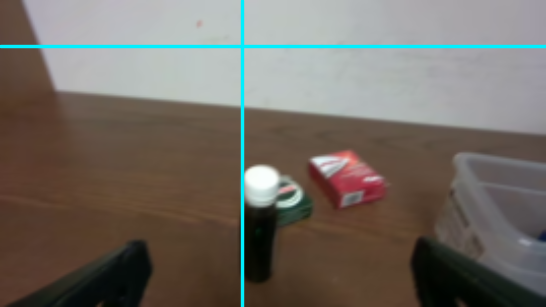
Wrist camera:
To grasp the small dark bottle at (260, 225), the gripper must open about 3.1cm.
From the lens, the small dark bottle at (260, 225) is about 22.2cm away.
